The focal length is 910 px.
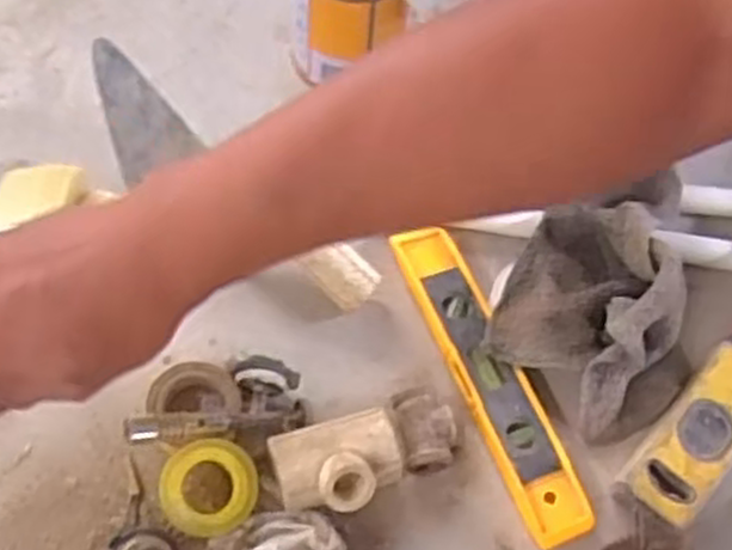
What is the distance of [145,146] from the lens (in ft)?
2.006

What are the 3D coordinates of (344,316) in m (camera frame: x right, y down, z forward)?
(-0.013, 0.028, 0.605)

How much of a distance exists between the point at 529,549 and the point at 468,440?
0.073 m

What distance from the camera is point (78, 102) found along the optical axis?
67.9 cm

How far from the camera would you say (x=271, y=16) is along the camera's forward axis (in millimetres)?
736

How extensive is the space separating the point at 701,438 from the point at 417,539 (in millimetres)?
185

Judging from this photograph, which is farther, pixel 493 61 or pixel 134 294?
pixel 134 294

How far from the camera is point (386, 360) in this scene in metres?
0.590

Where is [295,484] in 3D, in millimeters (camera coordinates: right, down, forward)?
(-38, 116, 506)

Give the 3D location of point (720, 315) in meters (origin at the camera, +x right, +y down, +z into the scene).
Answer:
(0.248, 0.028, 0.625)

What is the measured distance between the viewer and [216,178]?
0.368 m

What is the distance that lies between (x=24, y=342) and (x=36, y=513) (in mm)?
192

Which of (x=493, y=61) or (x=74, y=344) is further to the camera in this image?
(x=74, y=344)

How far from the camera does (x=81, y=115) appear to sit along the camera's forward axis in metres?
0.673

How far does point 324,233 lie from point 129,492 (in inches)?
9.78

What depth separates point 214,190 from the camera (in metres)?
0.368

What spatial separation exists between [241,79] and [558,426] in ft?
1.142

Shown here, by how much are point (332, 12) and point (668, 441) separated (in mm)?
355

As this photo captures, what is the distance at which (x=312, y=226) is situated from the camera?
373mm

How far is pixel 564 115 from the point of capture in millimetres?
336
